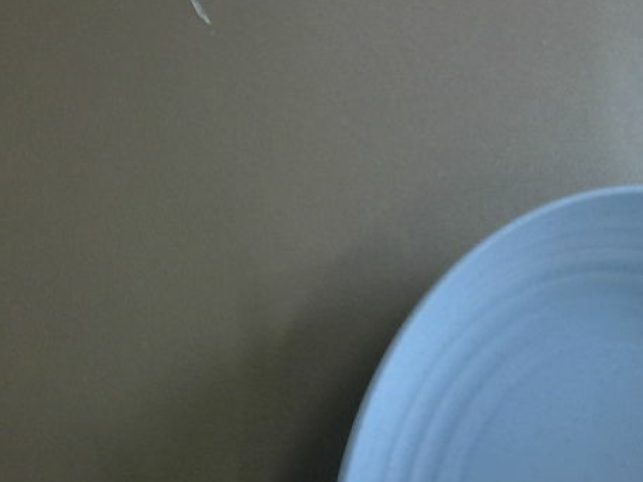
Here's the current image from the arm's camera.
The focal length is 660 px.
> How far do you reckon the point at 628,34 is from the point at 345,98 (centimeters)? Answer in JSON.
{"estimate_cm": 12.3}
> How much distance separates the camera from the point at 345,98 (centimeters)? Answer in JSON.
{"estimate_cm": 21.5}
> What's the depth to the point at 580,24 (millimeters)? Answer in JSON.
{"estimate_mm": 252}
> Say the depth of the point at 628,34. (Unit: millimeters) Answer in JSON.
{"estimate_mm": 258}
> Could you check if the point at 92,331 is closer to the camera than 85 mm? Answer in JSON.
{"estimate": false}
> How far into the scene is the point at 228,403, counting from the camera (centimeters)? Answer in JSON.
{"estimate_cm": 18.0}
